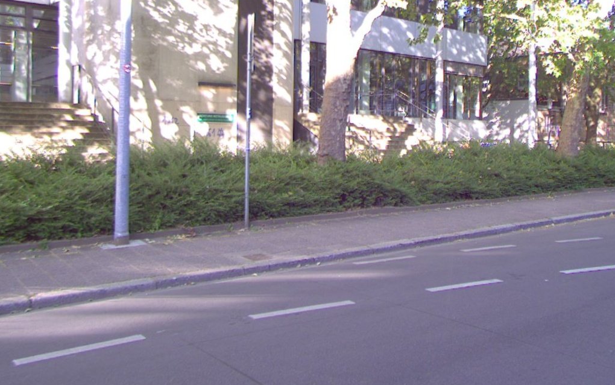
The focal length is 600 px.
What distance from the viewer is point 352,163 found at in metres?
11.4

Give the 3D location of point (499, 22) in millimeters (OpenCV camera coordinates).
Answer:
(12979, -11037, 39177)

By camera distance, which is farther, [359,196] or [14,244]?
[359,196]

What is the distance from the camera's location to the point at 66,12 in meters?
16.1

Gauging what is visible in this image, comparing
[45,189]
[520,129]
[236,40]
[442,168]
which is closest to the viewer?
[45,189]

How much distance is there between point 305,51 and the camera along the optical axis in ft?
69.3

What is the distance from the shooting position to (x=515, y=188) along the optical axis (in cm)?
1406

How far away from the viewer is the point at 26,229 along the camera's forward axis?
7.76 m

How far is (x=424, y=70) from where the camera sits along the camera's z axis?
3636cm

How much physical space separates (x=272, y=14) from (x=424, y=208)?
9813 mm

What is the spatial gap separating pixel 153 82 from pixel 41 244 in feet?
32.1

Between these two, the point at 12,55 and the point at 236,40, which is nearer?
the point at 236,40

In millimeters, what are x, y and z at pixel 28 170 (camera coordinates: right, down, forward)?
(-3939, -314, 8626)

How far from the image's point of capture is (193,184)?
30.9ft

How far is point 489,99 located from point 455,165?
29.2 m

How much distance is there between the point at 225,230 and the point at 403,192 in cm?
422

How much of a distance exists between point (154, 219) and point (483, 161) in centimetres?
899

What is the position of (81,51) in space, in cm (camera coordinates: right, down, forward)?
(-638, -384, 1689)

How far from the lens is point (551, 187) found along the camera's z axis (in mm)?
15195

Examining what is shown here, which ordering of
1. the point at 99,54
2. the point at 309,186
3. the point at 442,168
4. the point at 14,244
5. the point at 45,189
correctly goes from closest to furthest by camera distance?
1. the point at 14,244
2. the point at 45,189
3. the point at 309,186
4. the point at 442,168
5. the point at 99,54

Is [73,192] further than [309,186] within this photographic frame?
No

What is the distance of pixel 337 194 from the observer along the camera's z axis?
10.7 m

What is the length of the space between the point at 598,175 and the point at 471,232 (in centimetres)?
868
